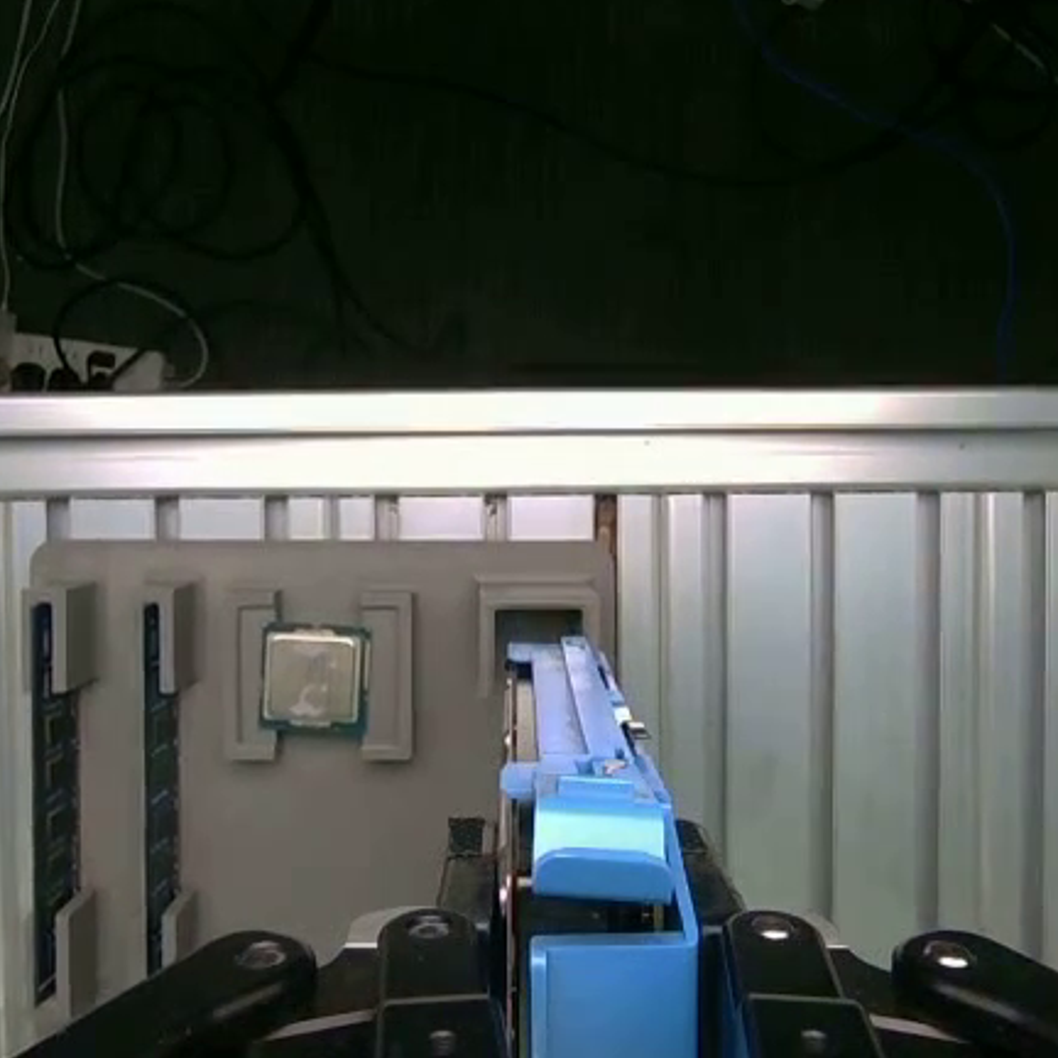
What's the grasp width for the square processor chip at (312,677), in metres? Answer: Around 0.035 m, I'd say.
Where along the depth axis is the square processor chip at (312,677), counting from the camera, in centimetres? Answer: The camera is 33.1 cm from the square processor chip at (312,677).
